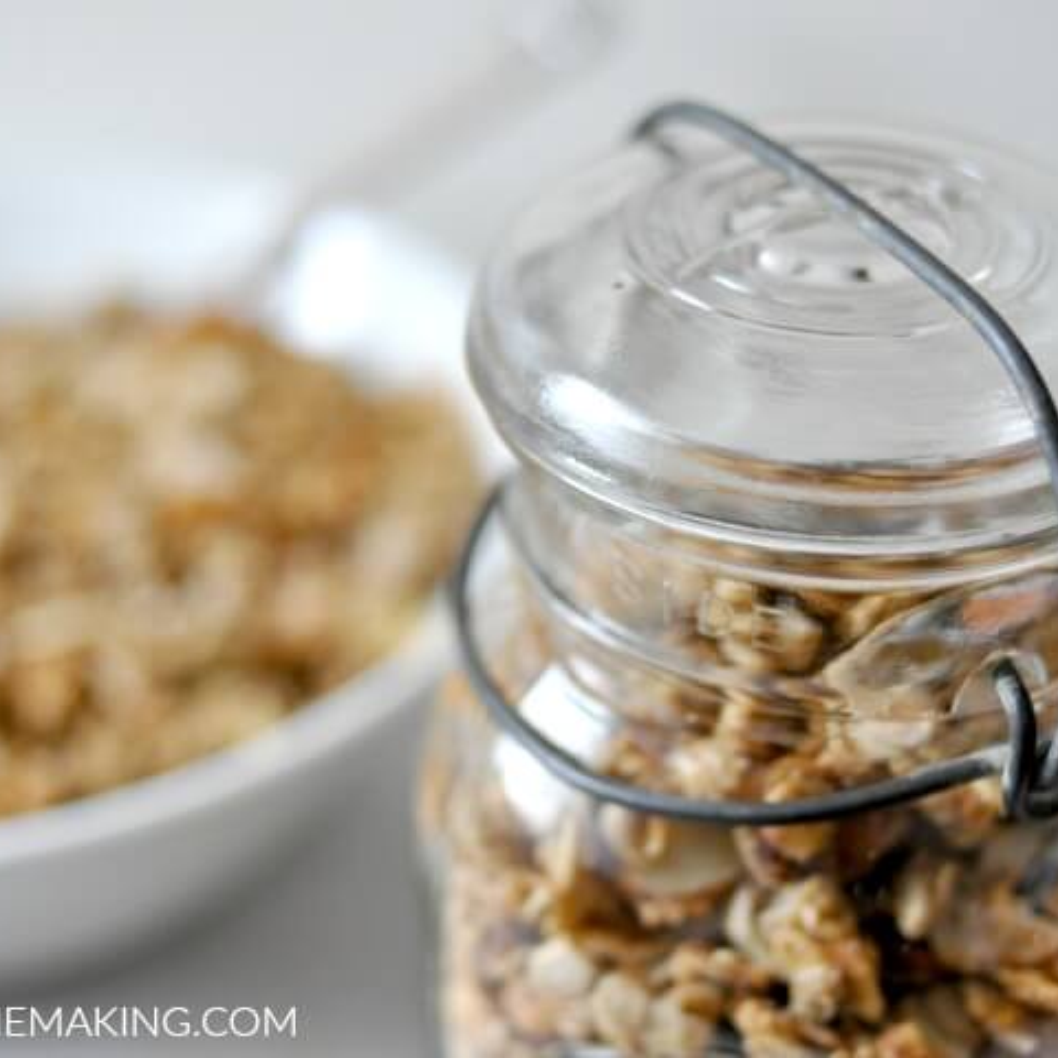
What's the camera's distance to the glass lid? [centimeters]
25.2
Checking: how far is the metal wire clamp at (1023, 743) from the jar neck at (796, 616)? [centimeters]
2.8
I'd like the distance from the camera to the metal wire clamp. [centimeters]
24.5
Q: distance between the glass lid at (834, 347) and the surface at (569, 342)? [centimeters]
2.9
